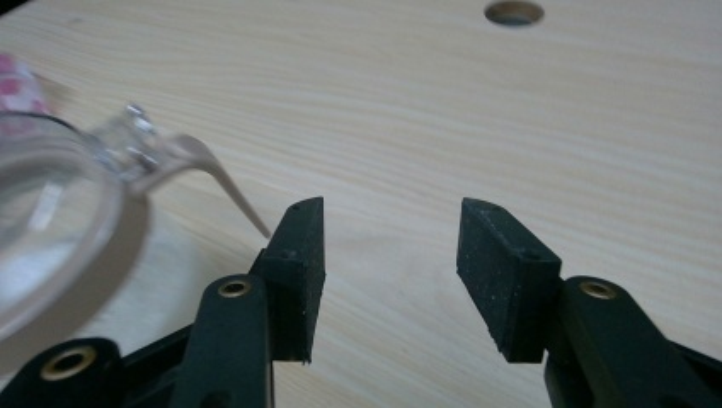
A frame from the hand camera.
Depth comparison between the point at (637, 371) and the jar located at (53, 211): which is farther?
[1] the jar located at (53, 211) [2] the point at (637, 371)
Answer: [1]
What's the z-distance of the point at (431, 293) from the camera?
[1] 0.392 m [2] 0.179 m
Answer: [2]
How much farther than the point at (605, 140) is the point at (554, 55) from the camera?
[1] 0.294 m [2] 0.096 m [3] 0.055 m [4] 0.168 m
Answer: [3]
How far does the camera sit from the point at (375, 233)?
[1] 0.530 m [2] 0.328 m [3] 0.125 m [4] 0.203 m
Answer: [4]
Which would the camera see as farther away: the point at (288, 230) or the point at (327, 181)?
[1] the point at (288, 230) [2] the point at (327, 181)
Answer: [2]
